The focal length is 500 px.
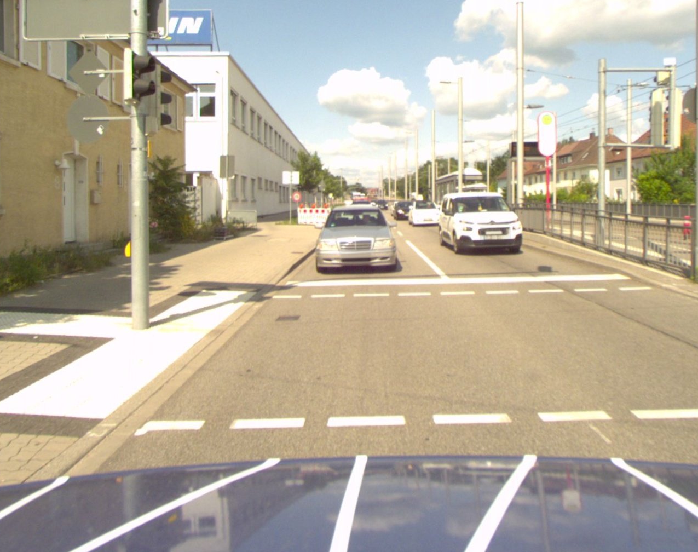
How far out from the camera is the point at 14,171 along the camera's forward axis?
32.4 ft

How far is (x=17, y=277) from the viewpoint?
839cm

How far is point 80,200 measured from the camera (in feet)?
41.2

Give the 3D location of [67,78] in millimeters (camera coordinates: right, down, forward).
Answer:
(-3405, -2398, 5861)

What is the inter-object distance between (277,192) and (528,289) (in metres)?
41.1

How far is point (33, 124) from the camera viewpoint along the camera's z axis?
33.8 feet

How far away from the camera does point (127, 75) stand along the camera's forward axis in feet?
17.4

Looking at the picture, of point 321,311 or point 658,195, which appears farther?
point 658,195

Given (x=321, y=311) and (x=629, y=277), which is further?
(x=629, y=277)

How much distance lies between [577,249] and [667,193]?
39085 millimetres

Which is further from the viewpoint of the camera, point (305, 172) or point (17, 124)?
point (305, 172)

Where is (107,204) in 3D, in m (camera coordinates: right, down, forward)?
(-6.56, -1.98, 13.63)

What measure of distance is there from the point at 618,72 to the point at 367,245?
23.3 ft

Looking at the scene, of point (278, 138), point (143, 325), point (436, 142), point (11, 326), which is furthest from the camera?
point (278, 138)

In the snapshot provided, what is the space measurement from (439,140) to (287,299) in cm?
3576

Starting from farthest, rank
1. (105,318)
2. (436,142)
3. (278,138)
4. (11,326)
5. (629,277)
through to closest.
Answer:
(278,138)
(436,142)
(629,277)
(105,318)
(11,326)

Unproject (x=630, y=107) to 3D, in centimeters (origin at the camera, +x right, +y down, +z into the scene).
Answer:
(1741, -1036, 2903)

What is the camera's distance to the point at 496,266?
1179 centimetres

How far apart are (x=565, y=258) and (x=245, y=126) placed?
27407 mm

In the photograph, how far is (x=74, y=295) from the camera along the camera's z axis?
8.57m

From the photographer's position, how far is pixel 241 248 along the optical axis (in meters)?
16.1

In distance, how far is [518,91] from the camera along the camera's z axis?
699 inches

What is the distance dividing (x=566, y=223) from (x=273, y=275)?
26.1 feet
